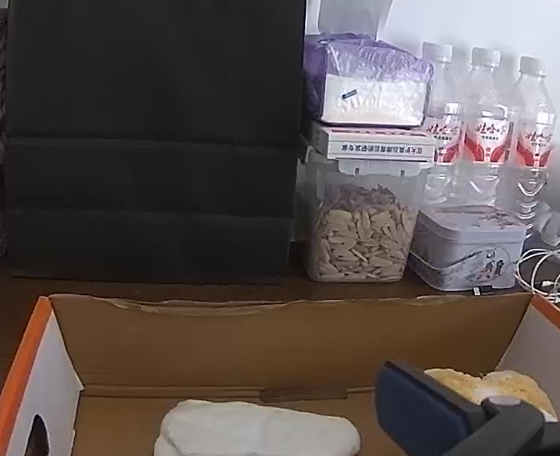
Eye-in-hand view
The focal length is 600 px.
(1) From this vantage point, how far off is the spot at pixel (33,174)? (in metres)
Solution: About 0.48m.
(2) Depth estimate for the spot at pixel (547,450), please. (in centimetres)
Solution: About 9cm.
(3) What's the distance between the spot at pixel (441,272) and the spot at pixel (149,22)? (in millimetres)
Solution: About 345mm.
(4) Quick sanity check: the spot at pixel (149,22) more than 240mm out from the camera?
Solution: Yes.
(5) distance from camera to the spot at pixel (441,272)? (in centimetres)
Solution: About 55cm.
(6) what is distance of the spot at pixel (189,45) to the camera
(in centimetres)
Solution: About 47cm.
